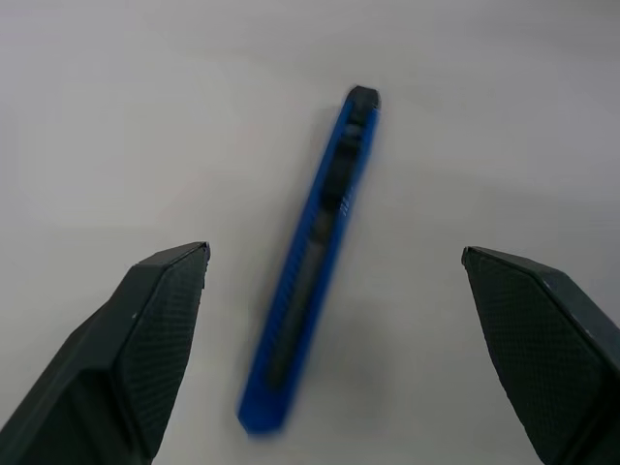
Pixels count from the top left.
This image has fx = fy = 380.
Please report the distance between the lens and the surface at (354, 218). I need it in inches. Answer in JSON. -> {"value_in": 5}
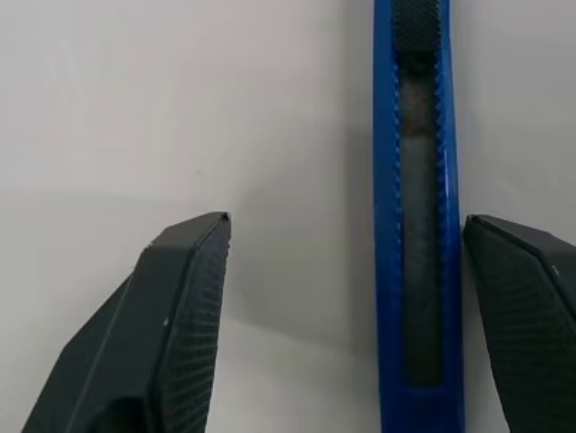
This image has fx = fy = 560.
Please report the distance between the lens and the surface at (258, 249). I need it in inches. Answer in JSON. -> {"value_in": 4}
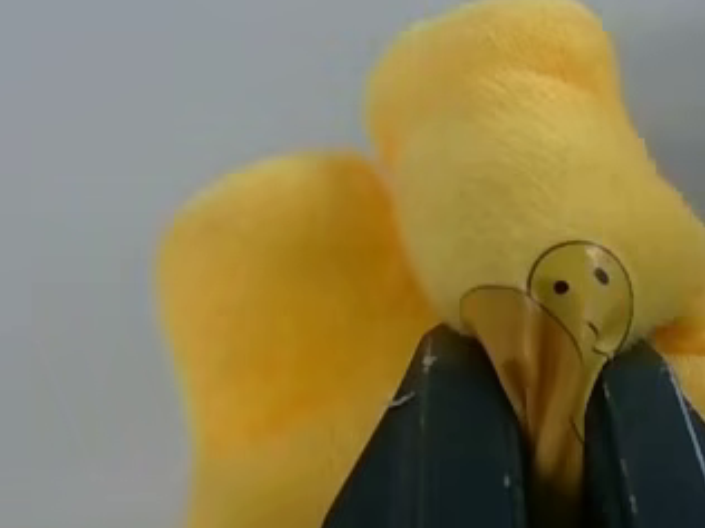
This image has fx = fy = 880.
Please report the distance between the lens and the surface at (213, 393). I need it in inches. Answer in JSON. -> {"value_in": 4}
